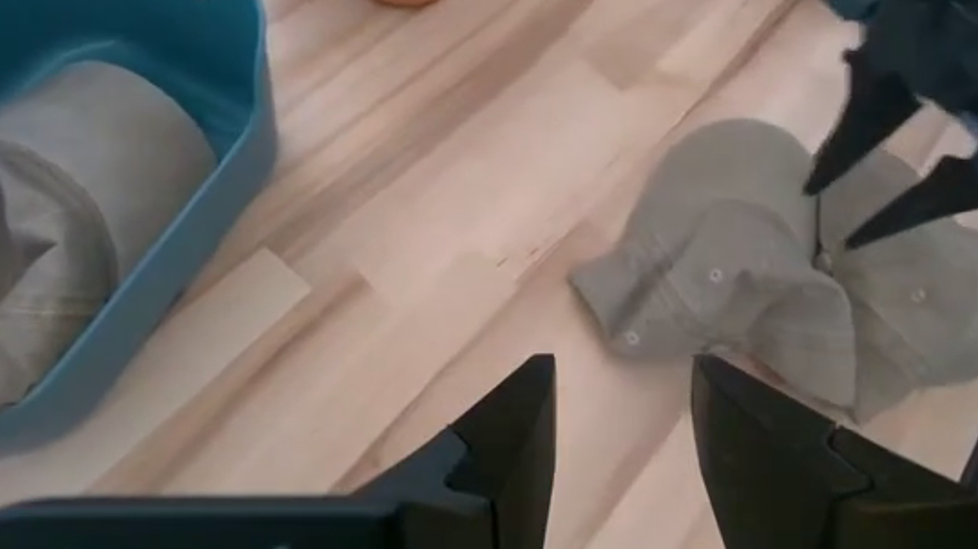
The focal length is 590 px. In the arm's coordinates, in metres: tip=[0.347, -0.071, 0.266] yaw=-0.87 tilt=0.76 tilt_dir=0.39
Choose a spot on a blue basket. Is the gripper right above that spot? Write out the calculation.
Blue basket: at (80, 6)
Spot straight below the gripper: (467, 469)
Error right in the picture ~ -0.248 m
Error up in the picture ~ 0.255 m
Picture right, in the arm's axes = (cos(yaw), sin(yaw)) = (cos(-0.87), sin(-0.87)) = (0.645, -0.764)
Picture up, in the arm's axes = (-sin(yaw), cos(yaw)) = (0.764, 0.645)
Move = error right * picture right + error up * picture up = -0.248 * (0.645, -0.764) + 0.255 * (0.764, 0.645) = (0.035, 0.354) m
Target = tip + move = (0.347, -0.071) + (0.035, 0.354) = (0.382, 0.283) m
Length of the move = sqrt(0.035**2 + 0.354**2) = 0.356 m
Lined up (within 0.02 m)? 0.356 >= 0.02, so no
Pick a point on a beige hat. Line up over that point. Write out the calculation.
Beige hat: at (707, 283)
Spot straight below the gripper: (467, 469)
Error right in the picture ~ 0.127 m
Error up in the picture ~ 0.104 m
Picture right, in the arm's axes = (cos(yaw), sin(yaw)) = (cos(-0.87), sin(-0.87)) = (0.645, -0.764)
Picture up, in the arm's axes = (-sin(yaw), cos(yaw)) = (0.764, 0.645)
Move = error right * picture right + error up * picture up = 0.127 * (0.645, -0.764) + 0.104 * (0.764, 0.645) = (0.161, -0.030) m
Target = tip + move = (0.347, -0.071) + (0.161, -0.030) = (0.508, -0.101) m
Length of the move = sqrt(0.161**2 + (-0.030)**2) = 0.164 m
Lined up to begin with (within 0.02 m)? 0.164 >= 0.02, so no
